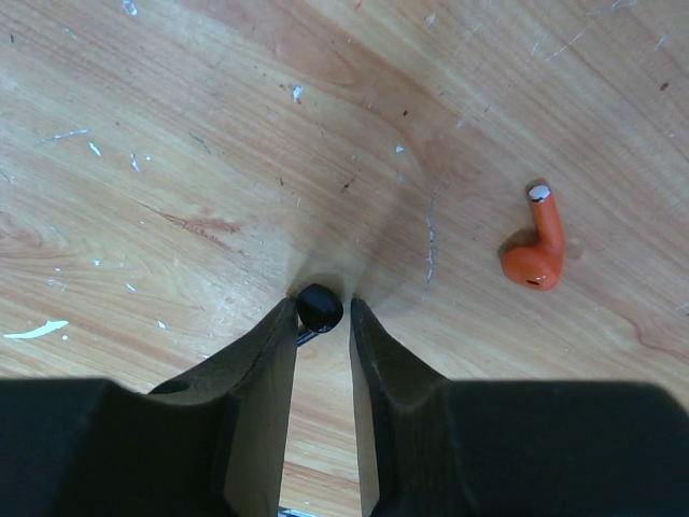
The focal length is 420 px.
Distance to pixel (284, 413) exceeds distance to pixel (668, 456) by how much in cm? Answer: 9.1
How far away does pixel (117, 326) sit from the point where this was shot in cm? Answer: 16.6
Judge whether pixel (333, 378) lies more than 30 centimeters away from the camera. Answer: No.
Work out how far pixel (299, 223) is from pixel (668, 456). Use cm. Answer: 10.6
